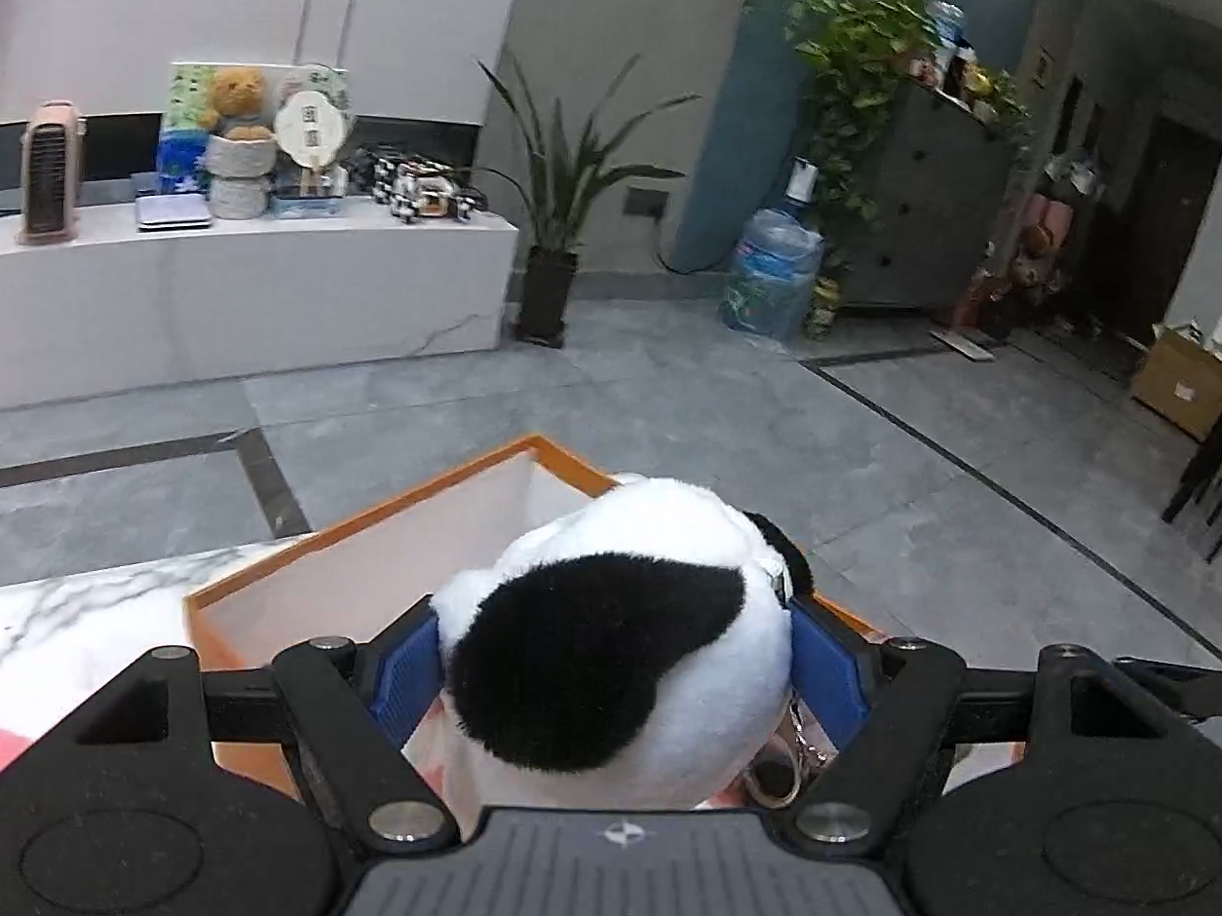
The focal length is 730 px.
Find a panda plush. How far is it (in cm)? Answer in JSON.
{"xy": [616, 663], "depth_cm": 11.3}
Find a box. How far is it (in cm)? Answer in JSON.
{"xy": [1179, 381], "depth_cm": 308.6}
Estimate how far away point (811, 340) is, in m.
2.426
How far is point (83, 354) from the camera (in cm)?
106.4
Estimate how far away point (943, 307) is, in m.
3.183
